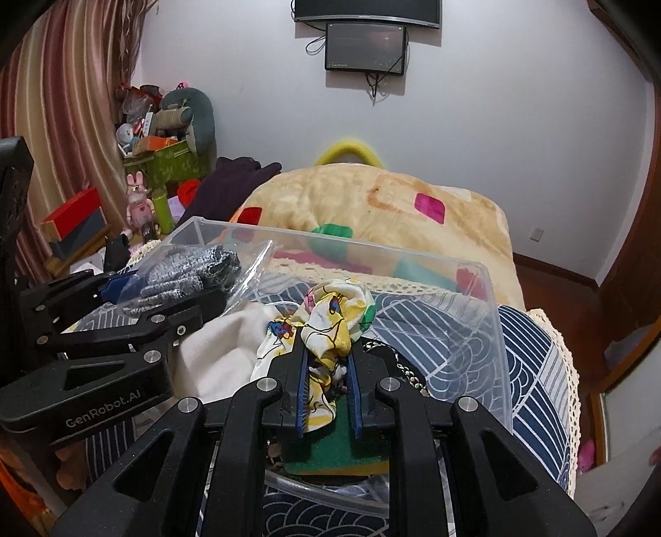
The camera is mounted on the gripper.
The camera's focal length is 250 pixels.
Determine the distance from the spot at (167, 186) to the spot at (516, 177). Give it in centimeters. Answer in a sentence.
In the real scene, the spot at (167, 186) and the spot at (516, 177) are separated by 183.9 centimeters, point to point.
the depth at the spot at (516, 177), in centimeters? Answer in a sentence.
The spot at (516, 177) appears at a camera distance of 106.8 centimeters.
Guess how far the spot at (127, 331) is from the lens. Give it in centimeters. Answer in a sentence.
The spot at (127, 331) has a depth from the camera of 8.3 centimeters.
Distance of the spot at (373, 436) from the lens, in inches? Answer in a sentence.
In camera coordinates, the spot at (373, 436) has a depth of 2.5 inches.
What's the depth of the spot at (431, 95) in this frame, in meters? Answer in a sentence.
From the lens, the spot at (431, 95) is about 0.976 meters away.
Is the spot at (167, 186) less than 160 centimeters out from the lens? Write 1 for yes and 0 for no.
1
